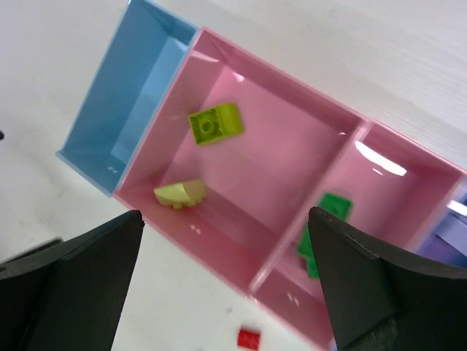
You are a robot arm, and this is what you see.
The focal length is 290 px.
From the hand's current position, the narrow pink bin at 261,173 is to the right.
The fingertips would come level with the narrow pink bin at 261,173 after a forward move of 110 mm.
